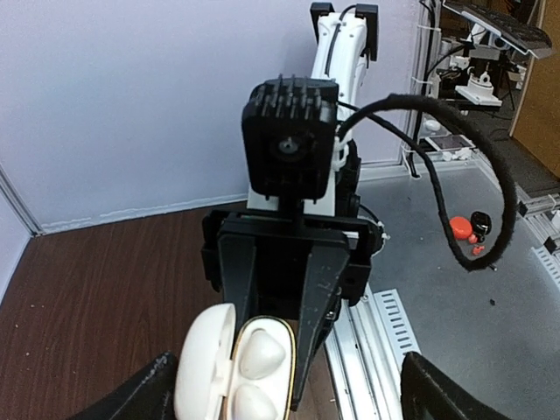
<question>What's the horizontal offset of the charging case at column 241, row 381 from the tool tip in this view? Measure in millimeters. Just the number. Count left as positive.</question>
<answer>+17</answer>
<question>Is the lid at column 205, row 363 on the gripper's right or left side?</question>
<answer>left</answer>
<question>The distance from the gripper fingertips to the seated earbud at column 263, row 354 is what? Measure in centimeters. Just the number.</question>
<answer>1.1</answer>
